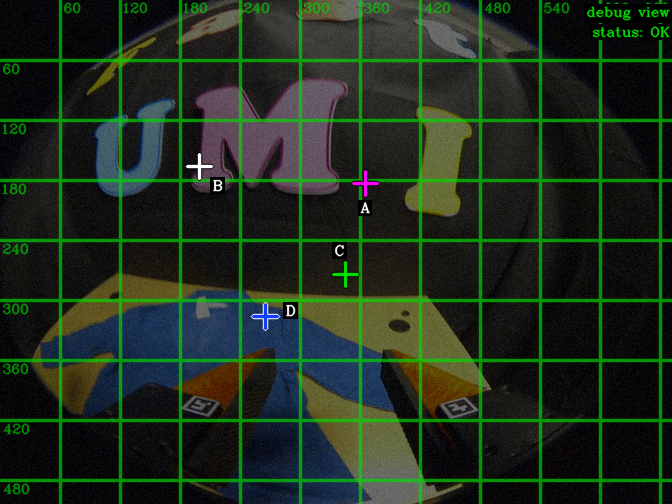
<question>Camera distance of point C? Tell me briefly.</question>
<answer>Point C lies at roughly 57.4 cm from the camera.</answer>
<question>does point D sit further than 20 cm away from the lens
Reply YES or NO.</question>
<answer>YES</answer>
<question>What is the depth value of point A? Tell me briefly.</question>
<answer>Point A appears at a camera distance of 45.0 cm.</answer>
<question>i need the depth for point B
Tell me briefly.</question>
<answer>The scene depth at point B is 39.6 cm.</answer>
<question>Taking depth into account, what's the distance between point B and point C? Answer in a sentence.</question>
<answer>Taking depth into account, point B and point C are 46.8 cm apart.</answer>
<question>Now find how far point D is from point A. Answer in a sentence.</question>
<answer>Taking depth into account, point A and point D are 39.5 cm apart.</answer>
